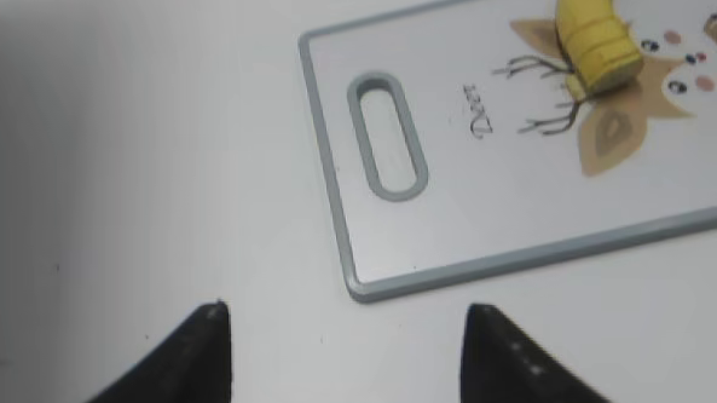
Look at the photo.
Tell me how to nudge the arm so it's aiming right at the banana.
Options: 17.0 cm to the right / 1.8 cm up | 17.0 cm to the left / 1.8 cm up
17.0 cm to the right / 1.8 cm up
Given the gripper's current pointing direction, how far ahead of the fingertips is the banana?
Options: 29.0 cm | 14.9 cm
29.0 cm
